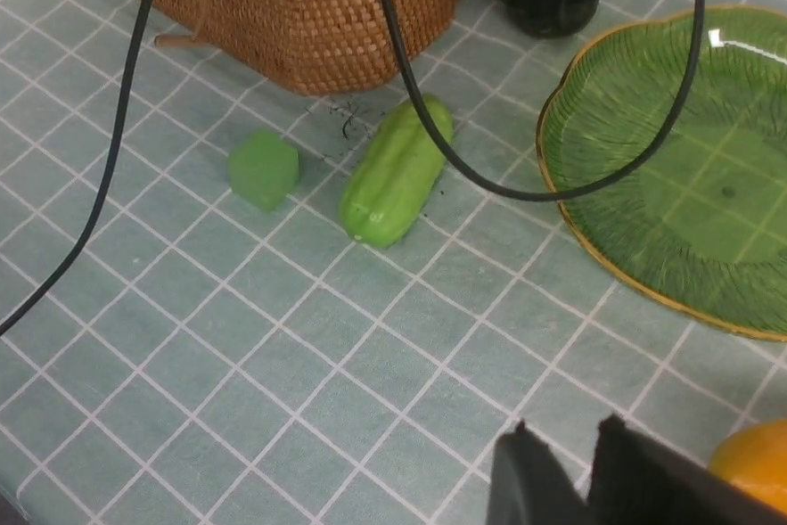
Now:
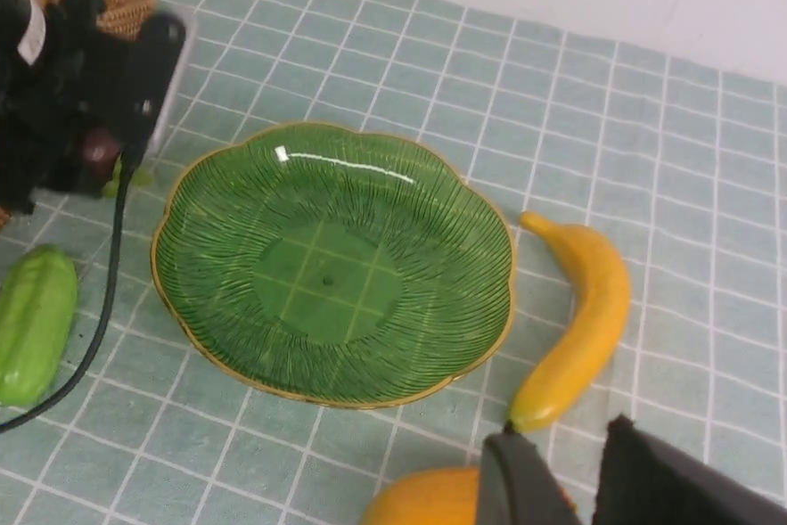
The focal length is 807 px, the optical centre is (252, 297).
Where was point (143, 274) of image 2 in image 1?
[518, 143]
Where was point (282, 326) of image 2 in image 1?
[662, 230]
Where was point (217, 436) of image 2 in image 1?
[565, 324]
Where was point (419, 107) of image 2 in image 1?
out of view
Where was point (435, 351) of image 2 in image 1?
out of view
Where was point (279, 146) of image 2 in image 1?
[713, 29]
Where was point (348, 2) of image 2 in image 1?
out of view
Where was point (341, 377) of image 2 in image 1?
[723, 298]
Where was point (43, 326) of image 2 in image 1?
[414, 173]
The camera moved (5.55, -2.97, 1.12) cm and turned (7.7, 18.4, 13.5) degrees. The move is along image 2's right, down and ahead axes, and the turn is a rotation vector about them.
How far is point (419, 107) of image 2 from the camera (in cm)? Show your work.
Same point in image 1: out of view, so can't triangulate
Depth by eye ≈ 71.3 cm
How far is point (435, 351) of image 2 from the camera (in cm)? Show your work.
Same point in image 1: out of view, so can't triangulate
Depth by eye ≈ 55.1 cm
